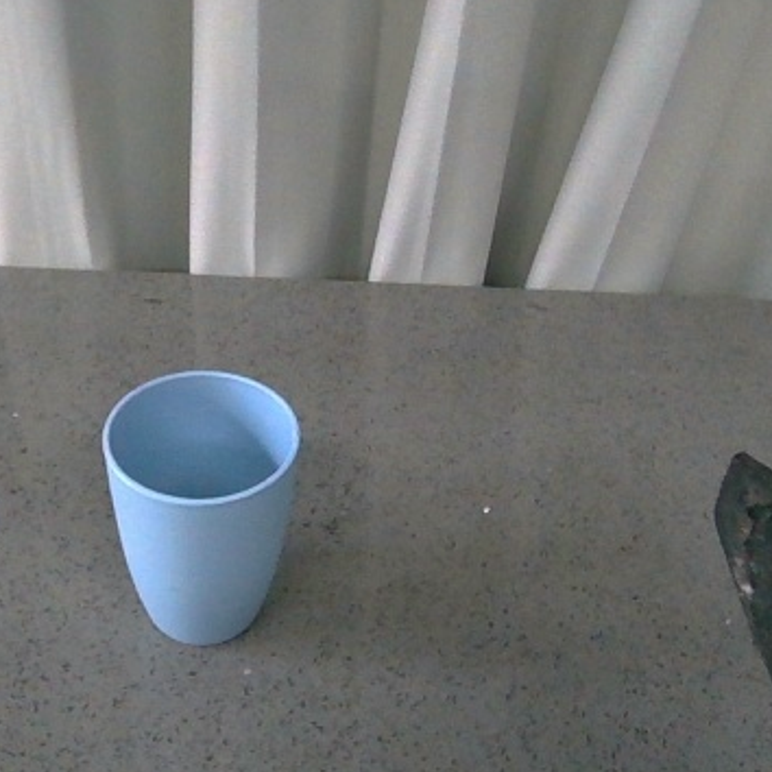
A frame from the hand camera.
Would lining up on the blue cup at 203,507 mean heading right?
nope

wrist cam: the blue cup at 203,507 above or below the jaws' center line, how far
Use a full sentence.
The gripper-frame vertical offset from the gripper line to the blue cup at 203,507 comes out to 14.8 cm down.

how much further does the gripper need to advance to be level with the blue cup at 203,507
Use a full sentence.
The gripper's remaining advance to be level with the blue cup at 203,507 is 15.5 cm.

